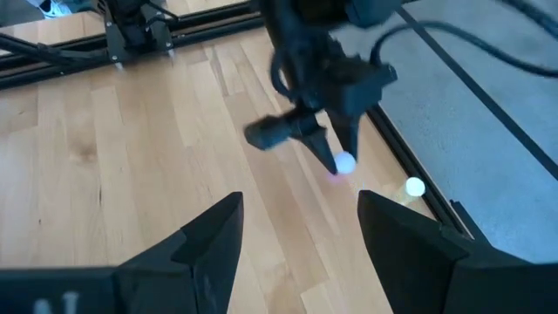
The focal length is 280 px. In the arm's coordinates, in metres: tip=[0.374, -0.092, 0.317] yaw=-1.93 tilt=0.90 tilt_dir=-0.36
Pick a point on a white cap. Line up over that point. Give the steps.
White cap: pixel (415, 188)
Spot straight below the gripper: (285, 288)
Error right in the image ≈ 0.183 m
Error up in the image ≈ 0.123 m
Image right, in the arm's axes = (cos(yaw), sin(yaw)) = (cos(-1.93), sin(-1.93)) = (-0.352, -0.936)
Image up, in the arm's axes = (-sin(yaw), cos(yaw)) = (0.936, -0.352)
Move = error right × image right + error up × image up = 0.183 × (-0.352, -0.936) + 0.123 × (0.936, -0.352) = (0.051, -0.215) m
New position = tip + move = (0.374, -0.092) + (0.051, -0.215) = (0.425, -0.307) m
Length of the move = √(0.051² + (-0.215)²) = 0.221 m
Lined up before the move (within 0.02 m)? 0.221 ≥ 0.02, so no
